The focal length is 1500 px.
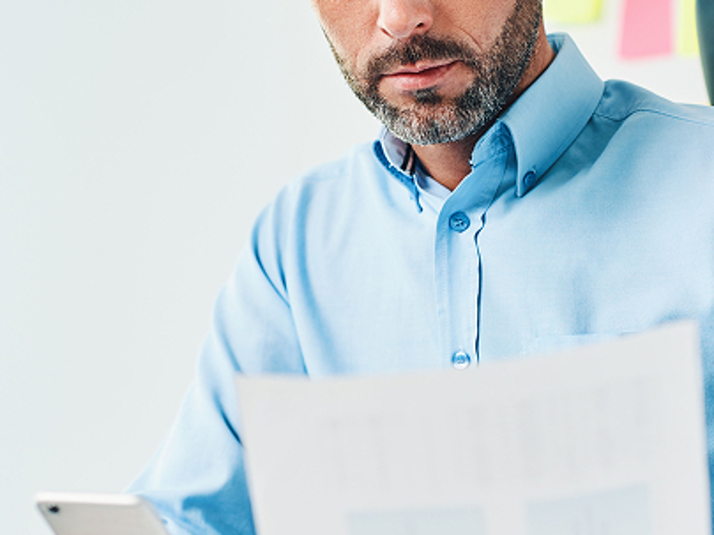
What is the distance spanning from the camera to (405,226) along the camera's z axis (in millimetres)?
1222

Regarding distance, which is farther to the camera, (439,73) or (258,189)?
(258,189)

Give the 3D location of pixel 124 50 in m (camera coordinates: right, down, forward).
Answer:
(-0.37, -0.35, 2.36)

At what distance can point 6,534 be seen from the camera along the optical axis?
251 cm

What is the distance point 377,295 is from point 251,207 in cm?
100

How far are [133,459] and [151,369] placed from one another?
0.47 feet

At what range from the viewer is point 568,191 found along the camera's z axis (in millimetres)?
1152

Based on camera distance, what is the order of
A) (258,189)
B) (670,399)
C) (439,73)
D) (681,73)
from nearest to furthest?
(670,399) → (439,73) → (681,73) → (258,189)

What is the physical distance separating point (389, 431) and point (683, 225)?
54 centimetres

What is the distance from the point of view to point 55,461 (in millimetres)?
2435

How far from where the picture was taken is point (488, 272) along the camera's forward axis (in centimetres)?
115

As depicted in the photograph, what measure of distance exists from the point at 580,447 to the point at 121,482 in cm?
181

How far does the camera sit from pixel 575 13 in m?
1.84

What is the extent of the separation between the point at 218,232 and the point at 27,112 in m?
0.47

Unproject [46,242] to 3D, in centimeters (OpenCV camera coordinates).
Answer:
(-51, -4, 246)

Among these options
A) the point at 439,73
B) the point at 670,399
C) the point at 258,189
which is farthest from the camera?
the point at 258,189

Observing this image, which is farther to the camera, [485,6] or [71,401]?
[71,401]

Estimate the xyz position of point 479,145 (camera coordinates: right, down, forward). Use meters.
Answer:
(0.09, -0.09, 1.16)

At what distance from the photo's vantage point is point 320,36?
2.11 meters

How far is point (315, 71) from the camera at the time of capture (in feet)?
6.95

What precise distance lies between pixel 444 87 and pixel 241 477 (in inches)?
13.4

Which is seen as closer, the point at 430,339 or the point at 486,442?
the point at 486,442

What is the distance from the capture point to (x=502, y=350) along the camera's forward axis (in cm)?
114
